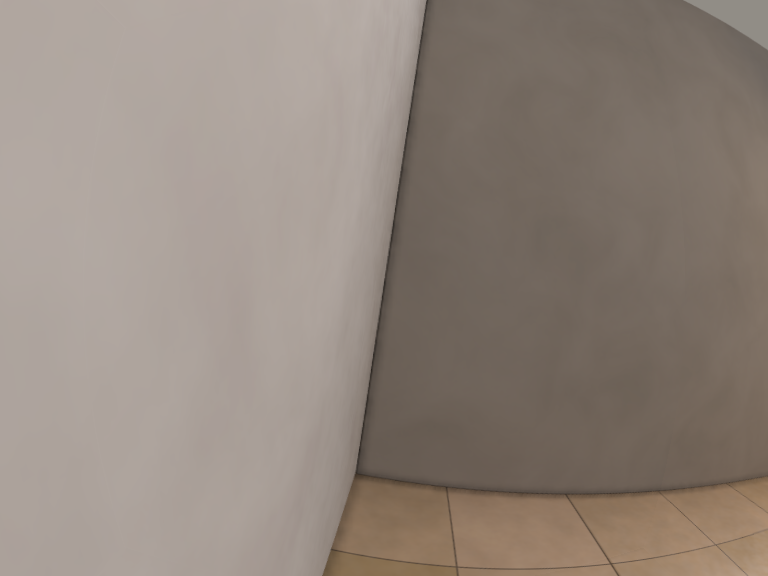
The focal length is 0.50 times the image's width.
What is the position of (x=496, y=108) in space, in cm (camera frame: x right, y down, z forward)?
(40.5, -64.7, 124.0)

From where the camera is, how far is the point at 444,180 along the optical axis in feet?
4.148

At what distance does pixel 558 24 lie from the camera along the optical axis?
1.202m

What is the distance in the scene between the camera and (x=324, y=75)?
28.8cm

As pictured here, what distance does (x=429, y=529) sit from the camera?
3.367 ft

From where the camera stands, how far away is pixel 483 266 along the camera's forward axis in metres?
1.263

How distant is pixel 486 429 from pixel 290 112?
1290mm

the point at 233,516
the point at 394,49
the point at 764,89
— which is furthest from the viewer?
the point at 764,89

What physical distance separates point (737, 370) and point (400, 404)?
5.048 feet

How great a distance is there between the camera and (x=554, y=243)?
1.241 meters

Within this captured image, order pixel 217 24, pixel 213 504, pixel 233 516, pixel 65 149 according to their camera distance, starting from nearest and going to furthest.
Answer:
pixel 65 149 → pixel 217 24 → pixel 213 504 → pixel 233 516

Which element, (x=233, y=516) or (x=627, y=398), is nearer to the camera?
(x=233, y=516)

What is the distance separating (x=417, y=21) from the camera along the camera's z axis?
1025mm

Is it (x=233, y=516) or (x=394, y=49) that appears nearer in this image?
(x=233, y=516)

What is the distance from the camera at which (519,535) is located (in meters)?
1.004

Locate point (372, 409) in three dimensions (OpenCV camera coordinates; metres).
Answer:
(-0.041, 0.429, 1.309)

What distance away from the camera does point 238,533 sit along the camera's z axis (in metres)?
0.235

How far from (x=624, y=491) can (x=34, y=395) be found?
1814 mm

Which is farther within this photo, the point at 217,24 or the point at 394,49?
the point at 394,49

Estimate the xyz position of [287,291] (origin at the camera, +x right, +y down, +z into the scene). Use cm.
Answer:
(-7.7, 0.3, 30.1)

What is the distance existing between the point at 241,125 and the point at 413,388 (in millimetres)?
1212

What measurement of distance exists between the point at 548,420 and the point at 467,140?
1.047 metres

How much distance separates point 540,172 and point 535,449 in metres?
1.009
